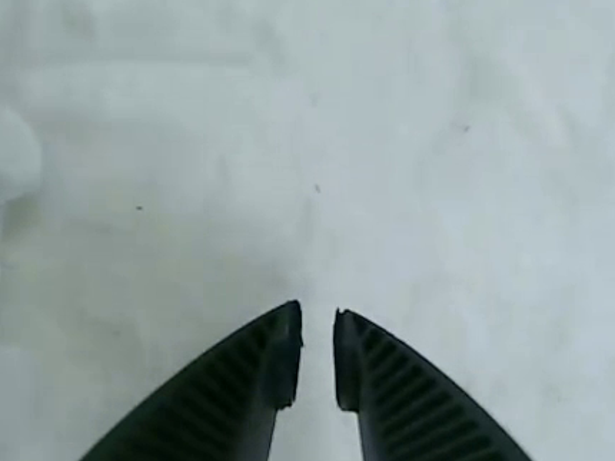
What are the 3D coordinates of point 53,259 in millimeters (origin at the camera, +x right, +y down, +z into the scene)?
(-60, 7, 158)

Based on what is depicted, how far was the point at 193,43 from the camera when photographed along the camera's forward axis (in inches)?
6.13

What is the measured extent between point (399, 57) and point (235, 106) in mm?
42

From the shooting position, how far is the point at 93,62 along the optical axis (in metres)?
0.155

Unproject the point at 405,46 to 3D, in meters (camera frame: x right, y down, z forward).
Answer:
(0.024, -0.045, 0.158)

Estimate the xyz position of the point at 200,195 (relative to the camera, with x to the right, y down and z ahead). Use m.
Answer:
(-0.025, -0.008, 0.157)

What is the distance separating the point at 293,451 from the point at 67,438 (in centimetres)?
5.5

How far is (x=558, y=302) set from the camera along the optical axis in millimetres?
164

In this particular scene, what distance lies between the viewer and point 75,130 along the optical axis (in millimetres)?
156

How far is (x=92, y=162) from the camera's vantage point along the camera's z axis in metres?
0.157

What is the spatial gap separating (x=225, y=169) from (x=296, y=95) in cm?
2.5

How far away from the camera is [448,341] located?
0.534ft

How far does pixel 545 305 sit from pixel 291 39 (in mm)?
93

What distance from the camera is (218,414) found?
106 millimetres

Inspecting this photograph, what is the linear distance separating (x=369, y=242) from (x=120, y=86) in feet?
0.227

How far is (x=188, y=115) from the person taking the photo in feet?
0.513

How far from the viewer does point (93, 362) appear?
0.159 metres

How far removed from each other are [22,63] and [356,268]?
0.090m
